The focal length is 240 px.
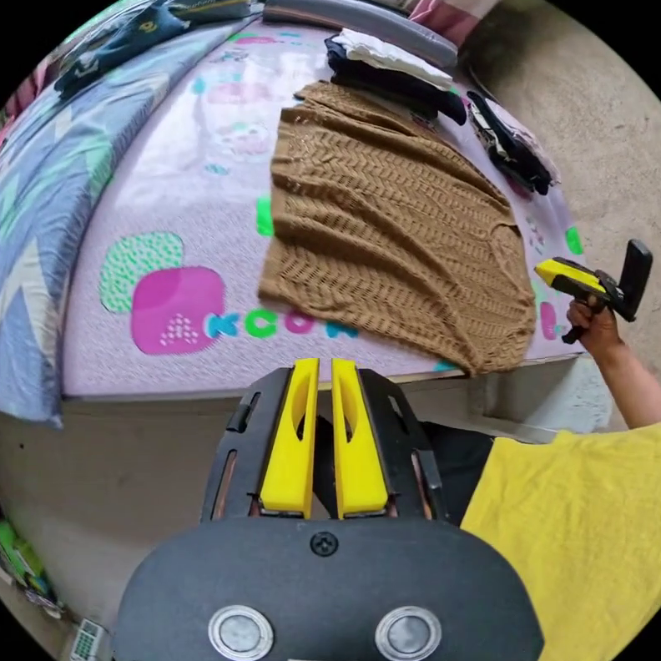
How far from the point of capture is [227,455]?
0.068 meters

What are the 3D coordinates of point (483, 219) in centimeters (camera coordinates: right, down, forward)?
(37.7, -29.2, 48.7)

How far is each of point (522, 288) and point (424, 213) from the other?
0.336 m

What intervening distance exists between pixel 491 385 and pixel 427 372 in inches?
45.54

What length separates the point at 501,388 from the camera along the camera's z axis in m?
1.097

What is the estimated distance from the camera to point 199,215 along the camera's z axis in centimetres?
28.5

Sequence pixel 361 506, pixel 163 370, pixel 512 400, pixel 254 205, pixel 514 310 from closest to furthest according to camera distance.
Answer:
pixel 361 506, pixel 163 370, pixel 254 205, pixel 514 310, pixel 512 400

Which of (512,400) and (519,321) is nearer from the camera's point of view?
(519,321)

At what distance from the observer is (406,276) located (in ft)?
1.101

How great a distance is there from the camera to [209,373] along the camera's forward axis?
0.257 metres

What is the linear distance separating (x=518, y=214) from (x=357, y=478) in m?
0.951

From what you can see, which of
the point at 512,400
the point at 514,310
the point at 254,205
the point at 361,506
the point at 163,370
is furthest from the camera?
the point at 512,400

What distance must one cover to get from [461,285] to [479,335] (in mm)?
101

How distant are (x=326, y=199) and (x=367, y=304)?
0.172 m

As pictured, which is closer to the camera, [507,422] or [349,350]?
[349,350]

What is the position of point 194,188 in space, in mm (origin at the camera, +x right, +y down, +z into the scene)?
(-201, -221, 289)

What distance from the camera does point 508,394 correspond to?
104.5cm

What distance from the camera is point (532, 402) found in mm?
895

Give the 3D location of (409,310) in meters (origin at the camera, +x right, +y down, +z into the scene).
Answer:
(0.119, -0.033, 0.346)

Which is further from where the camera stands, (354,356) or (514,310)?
(514,310)

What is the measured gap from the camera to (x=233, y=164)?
1.030 feet

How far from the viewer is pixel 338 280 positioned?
0.320 m

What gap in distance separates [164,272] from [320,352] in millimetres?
233
